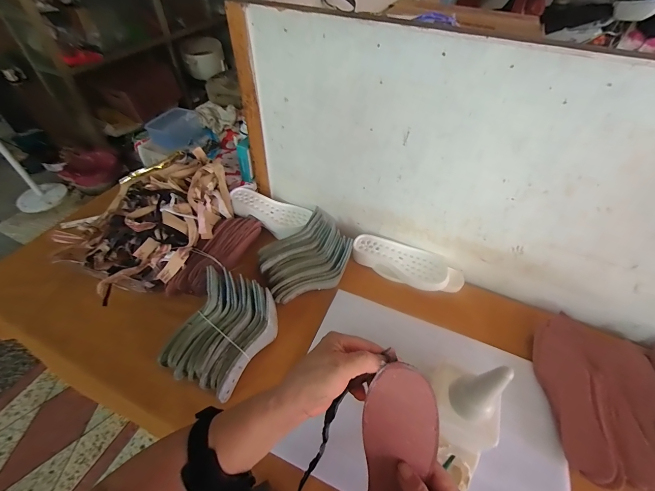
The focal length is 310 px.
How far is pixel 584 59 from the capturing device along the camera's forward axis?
44.0cm

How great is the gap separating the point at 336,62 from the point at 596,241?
0.61m

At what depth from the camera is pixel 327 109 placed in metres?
0.68

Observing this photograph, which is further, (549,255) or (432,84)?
(549,255)

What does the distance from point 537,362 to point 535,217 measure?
306mm

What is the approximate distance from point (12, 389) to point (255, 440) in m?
1.55

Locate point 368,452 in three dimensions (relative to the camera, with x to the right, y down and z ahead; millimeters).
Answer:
(43, 215, 317)

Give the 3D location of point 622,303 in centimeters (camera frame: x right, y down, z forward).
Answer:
(63.9, 12.6, 66.3)

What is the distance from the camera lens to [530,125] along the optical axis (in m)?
0.52

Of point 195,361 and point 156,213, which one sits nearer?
point 195,361

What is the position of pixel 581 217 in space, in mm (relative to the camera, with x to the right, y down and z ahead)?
(481, -53, 581)

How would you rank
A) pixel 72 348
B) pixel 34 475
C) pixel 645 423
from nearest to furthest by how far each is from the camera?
pixel 645 423, pixel 72 348, pixel 34 475

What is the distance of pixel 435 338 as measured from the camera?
661 millimetres

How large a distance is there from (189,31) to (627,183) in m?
2.61

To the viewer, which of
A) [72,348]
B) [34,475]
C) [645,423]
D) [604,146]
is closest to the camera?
[604,146]

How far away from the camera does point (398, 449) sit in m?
0.31

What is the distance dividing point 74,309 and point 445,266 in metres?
0.93

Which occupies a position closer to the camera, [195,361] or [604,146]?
[604,146]

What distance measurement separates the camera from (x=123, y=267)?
68.6 cm

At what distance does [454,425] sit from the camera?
516 mm

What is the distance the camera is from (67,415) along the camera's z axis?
115.3 centimetres

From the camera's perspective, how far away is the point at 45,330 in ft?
2.39

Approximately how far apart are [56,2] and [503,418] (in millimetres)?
2412
